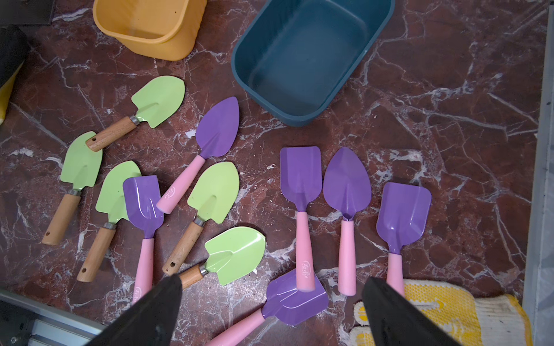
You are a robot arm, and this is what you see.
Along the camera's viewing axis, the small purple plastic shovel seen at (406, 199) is 29 centimetres out.
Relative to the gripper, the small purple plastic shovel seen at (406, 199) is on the right.
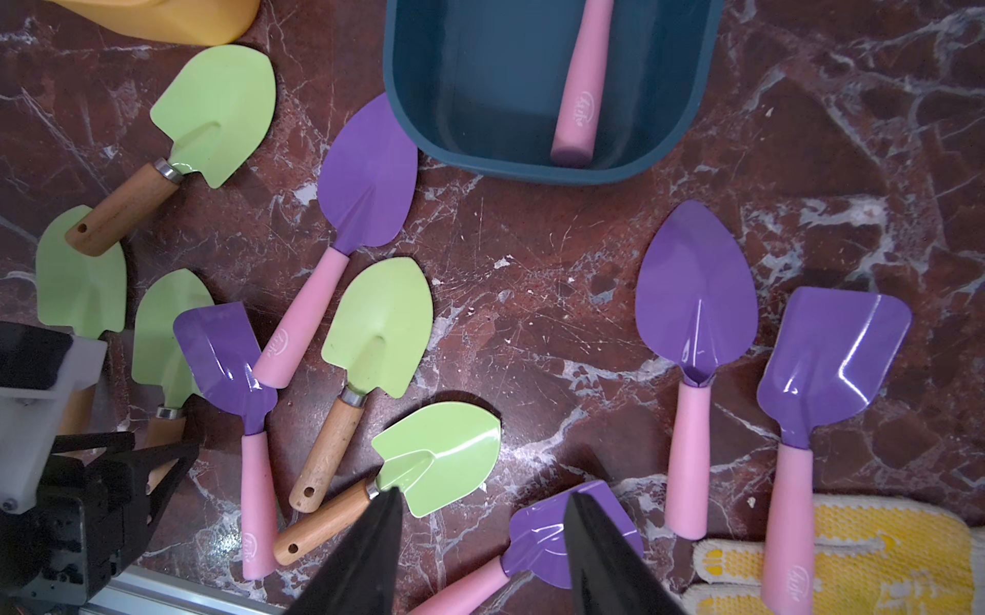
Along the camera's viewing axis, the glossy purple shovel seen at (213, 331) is 27 centimetres out.
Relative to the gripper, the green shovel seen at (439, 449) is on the left.
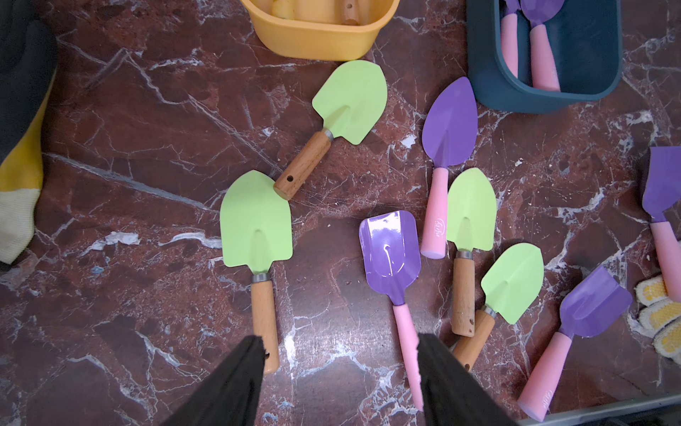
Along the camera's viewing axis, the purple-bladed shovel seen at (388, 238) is 27 centimetres out.
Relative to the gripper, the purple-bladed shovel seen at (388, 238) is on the right.
